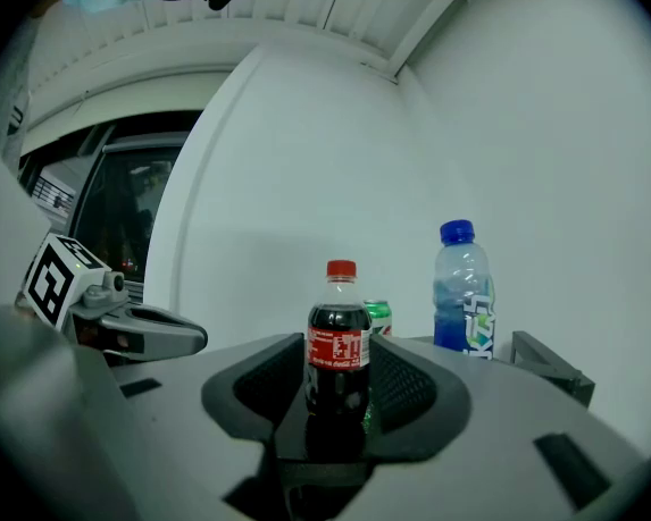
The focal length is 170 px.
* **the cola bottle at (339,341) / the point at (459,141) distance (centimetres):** 91
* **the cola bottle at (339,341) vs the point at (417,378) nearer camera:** point at (417,378)
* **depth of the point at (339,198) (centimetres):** 55
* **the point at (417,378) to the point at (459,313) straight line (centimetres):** 11
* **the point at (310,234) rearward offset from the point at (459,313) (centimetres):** 37
